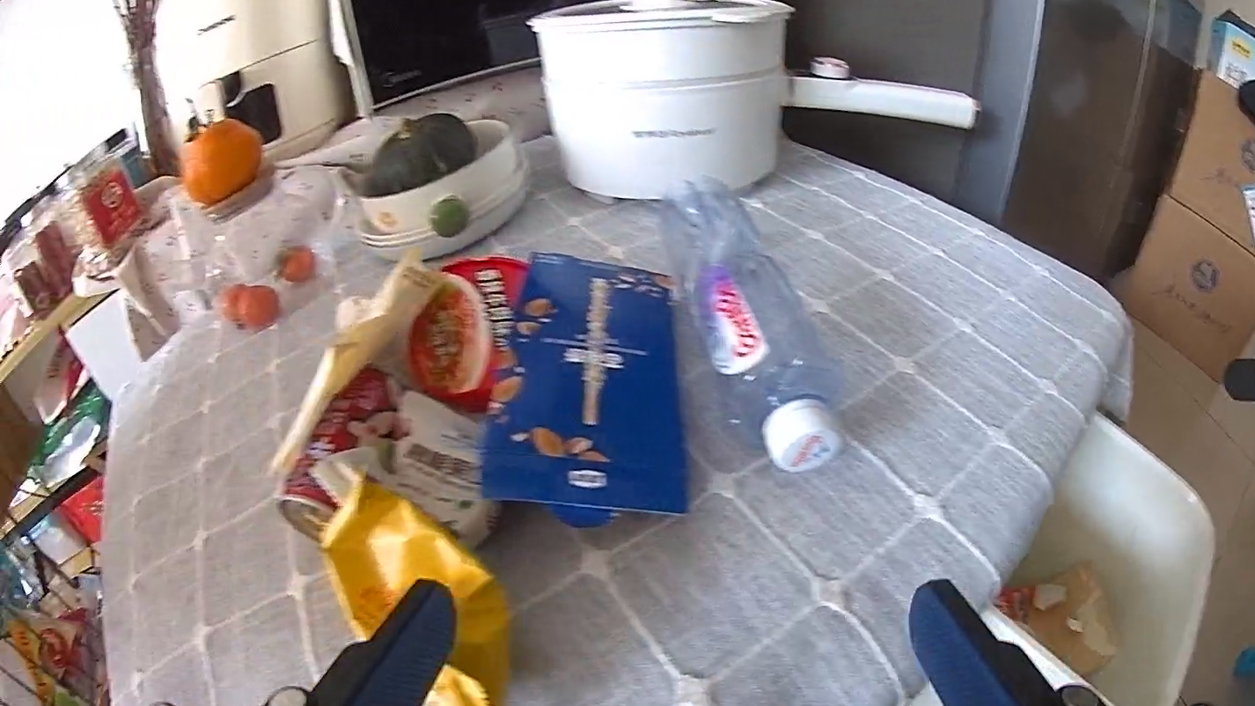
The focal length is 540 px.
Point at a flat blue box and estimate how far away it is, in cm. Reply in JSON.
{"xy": [584, 390], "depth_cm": 25.0}
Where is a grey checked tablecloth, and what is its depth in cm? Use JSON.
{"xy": [749, 584], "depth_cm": 21.9}
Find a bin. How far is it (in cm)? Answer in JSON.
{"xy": [1135, 521], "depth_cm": 33.4}
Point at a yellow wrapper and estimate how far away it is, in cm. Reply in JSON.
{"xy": [396, 557], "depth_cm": 18.0}
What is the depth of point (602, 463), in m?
0.226
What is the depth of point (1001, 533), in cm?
22.7
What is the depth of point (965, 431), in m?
0.269
